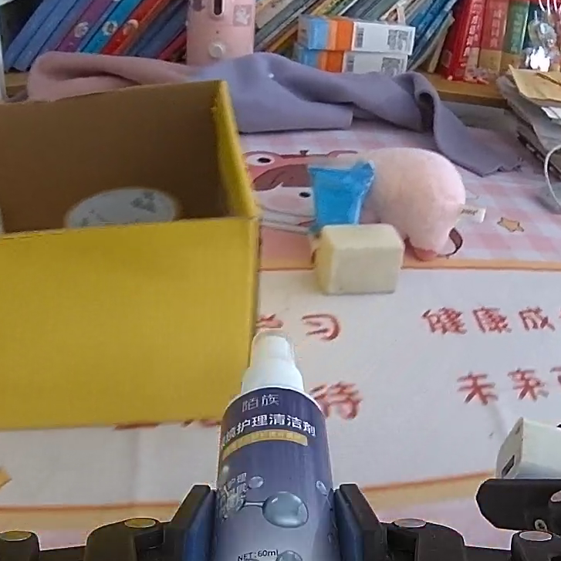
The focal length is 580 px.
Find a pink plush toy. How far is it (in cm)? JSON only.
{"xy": [417, 194], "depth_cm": 39.6}
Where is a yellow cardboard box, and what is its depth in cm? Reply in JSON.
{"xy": [39, 326], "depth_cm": 23.7}
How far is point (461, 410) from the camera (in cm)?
31.6
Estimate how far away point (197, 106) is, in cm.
38.0
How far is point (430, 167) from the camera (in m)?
0.399
